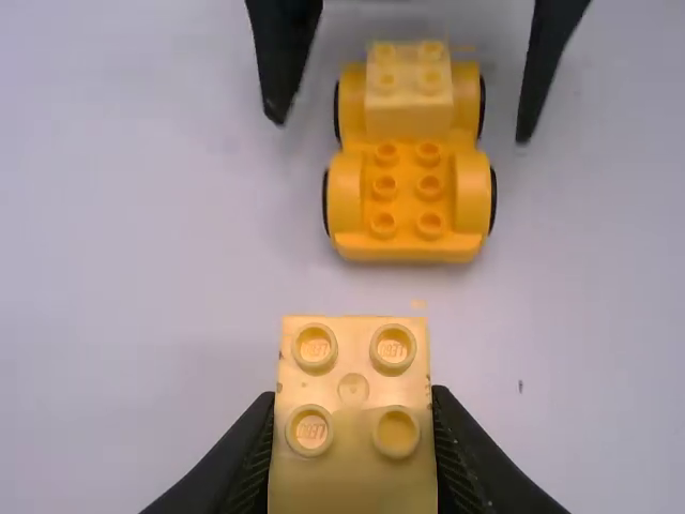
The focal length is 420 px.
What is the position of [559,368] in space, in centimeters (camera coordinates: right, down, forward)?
(7.0, 3.6, 13.9)

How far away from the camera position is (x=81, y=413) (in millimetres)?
147

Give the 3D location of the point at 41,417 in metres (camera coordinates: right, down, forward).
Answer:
(-0.111, 0.056, 0.148)

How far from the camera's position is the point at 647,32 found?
0.209 metres

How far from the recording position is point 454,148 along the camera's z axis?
15.9 cm

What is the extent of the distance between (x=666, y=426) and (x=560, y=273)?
2.25 inches

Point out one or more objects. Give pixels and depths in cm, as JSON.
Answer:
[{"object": "pale yellow block", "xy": [353, 364], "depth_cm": 9.0}]

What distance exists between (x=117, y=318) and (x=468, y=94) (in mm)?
160

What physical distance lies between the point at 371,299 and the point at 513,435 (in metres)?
0.065

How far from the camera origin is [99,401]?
0.489 ft

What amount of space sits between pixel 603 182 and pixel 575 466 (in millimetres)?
111

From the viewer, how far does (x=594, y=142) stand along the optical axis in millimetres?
181

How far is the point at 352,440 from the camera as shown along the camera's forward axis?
0.083 metres

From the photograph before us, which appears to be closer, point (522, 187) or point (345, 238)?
point (345, 238)

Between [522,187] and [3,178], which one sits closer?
[522,187]

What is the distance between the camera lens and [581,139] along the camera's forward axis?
182mm

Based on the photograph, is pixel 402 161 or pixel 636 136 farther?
pixel 636 136

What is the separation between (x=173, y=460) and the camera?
0.137 meters
